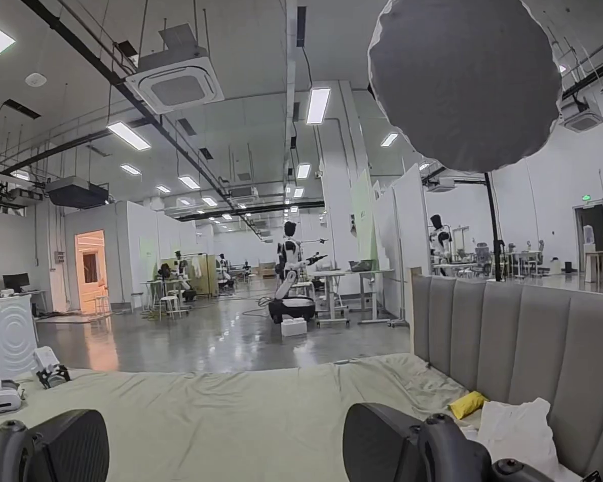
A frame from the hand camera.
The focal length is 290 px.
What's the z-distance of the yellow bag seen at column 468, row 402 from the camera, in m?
0.67m.

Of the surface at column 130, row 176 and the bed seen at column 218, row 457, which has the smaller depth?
The bed seen at column 218, row 457.

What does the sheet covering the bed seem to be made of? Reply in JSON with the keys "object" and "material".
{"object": "bed sheet", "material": "fabric"}

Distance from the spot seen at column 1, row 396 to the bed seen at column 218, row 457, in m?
0.86m.

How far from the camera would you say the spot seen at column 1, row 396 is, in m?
0.51m.

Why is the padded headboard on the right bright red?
It isn't red; it's grey.

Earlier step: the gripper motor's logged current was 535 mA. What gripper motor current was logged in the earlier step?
535 mA

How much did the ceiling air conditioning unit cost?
Can't tell from the photo.

